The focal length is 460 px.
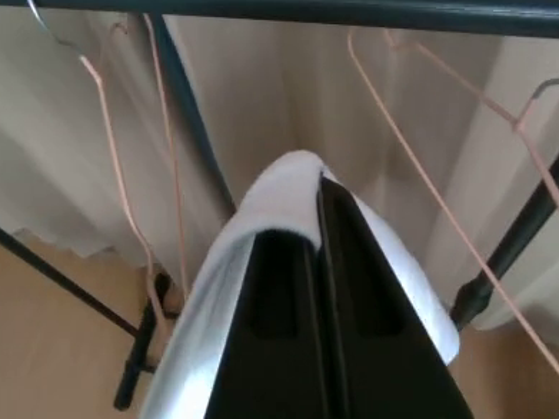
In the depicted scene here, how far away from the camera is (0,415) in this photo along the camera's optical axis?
1.322 metres

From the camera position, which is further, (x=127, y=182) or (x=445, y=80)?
(x=127, y=182)

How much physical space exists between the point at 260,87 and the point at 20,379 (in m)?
1.237

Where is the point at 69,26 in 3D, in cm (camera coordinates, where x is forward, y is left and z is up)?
(61.3, 28.0, 24.3)

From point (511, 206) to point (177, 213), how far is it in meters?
0.669

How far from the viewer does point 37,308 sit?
1.478 metres

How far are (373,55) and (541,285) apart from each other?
0.671m

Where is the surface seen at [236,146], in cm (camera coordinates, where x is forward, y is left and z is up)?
(72.9, 6.8, 9.7)

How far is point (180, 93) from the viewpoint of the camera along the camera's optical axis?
2.130 feet

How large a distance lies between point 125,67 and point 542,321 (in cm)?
110.9

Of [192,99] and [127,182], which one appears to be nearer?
[192,99]

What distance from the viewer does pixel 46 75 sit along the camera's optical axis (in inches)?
26.20

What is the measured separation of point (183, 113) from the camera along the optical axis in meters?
0.692

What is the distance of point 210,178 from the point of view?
840 mm

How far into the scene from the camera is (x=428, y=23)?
216 mm

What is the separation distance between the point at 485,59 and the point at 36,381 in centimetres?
144.6

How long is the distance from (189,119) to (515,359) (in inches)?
42.27

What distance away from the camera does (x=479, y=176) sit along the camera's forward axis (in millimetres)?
661

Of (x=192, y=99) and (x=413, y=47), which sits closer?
(x=413, y=47)

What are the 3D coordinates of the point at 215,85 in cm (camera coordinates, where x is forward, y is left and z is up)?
(61.3, 8.5, 16.3)

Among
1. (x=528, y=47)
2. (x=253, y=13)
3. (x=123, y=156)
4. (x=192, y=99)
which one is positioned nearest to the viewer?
(x=253, y=13)

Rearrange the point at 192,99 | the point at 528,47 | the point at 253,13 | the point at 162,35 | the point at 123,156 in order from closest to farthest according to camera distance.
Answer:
the point at 253,13 < the point at 528,47 < the point at 162,35 < the point at 192,99 < the point at 123,156

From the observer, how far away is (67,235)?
4.588ft
